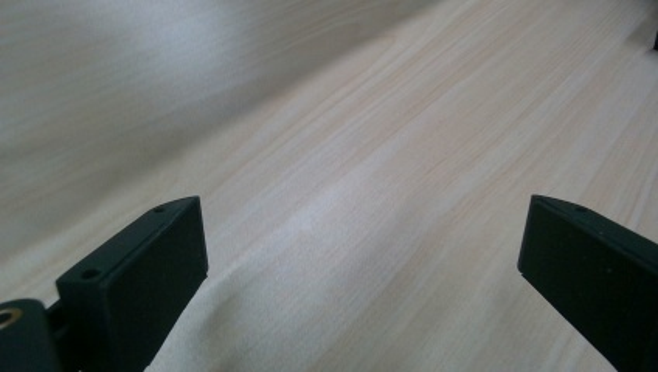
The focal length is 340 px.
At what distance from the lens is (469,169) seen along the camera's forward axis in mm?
183

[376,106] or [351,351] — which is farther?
[376,106]

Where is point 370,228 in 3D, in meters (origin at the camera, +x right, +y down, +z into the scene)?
(0.019, 0.020, 0.159)

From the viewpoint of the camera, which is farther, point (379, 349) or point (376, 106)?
point (376, 106)

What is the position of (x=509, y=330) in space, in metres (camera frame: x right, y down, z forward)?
(0.078, 0.062, 0.144)

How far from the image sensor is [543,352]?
14.1 cm

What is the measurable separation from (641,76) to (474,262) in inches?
8.05

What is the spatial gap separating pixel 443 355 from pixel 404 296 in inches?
1.05

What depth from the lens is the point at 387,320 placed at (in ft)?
0.458

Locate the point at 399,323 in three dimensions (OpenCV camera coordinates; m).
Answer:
(0.029, 0.057, 0.140)

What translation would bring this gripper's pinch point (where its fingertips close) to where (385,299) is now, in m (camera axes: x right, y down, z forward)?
(0.014, 0.041, 0.030)

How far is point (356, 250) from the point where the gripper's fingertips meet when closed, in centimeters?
4.5

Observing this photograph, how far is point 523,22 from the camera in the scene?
0.261 meters

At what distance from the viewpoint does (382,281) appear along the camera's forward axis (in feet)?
0.484

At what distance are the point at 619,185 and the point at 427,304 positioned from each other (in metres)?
0.139

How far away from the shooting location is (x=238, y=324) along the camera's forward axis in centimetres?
13.1

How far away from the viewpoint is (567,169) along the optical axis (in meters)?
0.190

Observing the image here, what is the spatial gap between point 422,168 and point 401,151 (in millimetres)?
15

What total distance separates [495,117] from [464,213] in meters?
0.074

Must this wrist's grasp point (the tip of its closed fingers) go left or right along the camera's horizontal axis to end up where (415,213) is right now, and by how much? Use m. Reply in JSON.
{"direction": "right", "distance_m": 0.033}

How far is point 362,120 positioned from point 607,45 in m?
0.211

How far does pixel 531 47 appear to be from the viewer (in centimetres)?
24.4

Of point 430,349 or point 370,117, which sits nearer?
point 430,349

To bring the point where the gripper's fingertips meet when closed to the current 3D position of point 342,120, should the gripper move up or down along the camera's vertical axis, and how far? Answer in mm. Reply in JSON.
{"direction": "up", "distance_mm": 45}

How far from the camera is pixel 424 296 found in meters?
0.147
